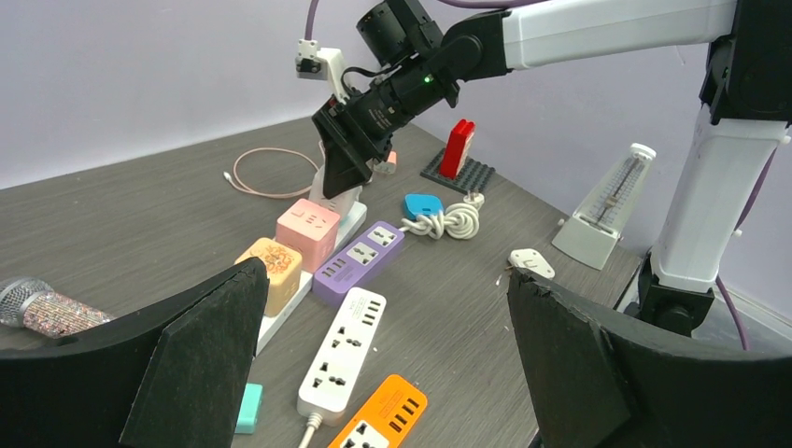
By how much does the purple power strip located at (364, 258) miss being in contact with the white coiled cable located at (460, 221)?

36mm

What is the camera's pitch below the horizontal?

38 deg

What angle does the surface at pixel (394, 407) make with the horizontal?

1 deg

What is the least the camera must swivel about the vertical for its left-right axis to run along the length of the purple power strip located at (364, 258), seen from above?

57 deg

